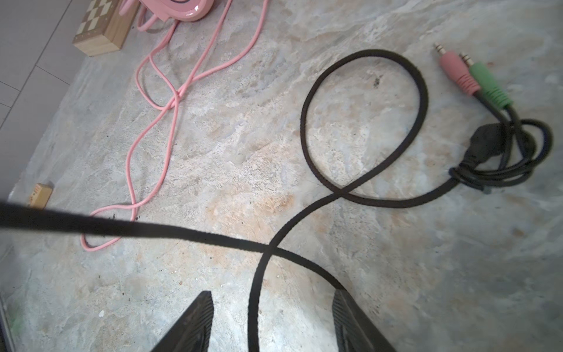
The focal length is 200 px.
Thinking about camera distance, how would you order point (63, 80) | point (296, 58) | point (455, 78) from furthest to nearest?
point (63, 80), point (296, 58), point (455, 78)

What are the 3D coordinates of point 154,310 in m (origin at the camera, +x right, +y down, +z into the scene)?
(-0.112, 0.109, 0.191)

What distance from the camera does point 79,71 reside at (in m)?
0.422

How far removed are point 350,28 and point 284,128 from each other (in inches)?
4.06

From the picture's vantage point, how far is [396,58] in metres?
0.153

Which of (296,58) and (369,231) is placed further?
(296,58)

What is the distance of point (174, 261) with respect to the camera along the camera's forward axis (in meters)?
0.196

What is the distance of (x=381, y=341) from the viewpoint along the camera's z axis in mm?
63

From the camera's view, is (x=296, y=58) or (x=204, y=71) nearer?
(x=296, y=58)

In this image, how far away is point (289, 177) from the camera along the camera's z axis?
168 mm

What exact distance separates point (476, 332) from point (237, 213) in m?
0.166

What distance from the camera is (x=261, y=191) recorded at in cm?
17.6

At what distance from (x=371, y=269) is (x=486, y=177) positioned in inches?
3.18

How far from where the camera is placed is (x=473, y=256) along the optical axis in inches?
4.39

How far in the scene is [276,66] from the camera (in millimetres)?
204

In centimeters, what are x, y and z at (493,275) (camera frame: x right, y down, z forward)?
(12.0, 4.3, 10.7)

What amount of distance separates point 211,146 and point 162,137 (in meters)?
0.084
